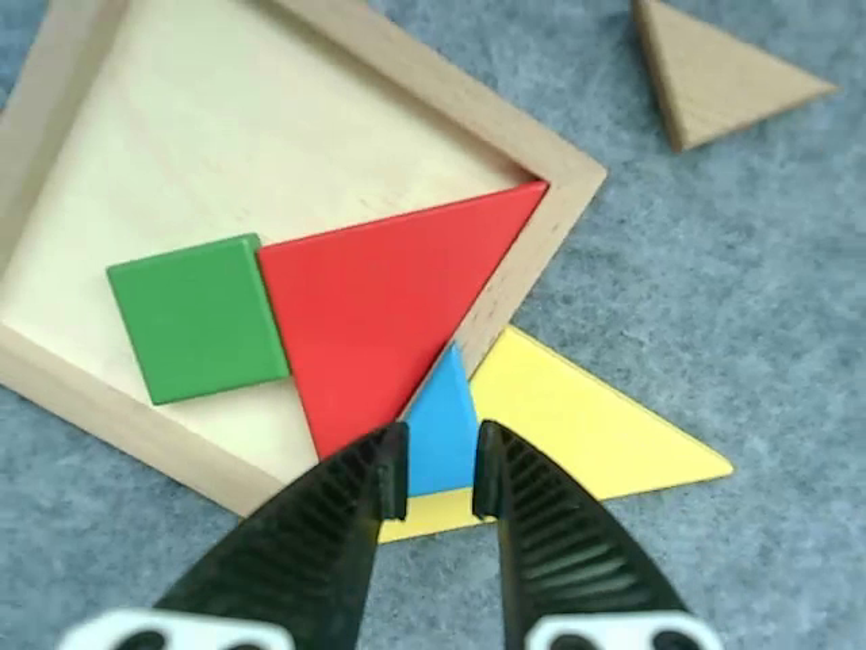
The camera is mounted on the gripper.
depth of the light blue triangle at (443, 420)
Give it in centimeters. 14.1 cm
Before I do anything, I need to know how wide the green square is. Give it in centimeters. 3.4 cm
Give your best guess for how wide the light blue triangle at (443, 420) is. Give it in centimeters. 1.7 cm
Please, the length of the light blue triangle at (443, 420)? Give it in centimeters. 3.1 cm
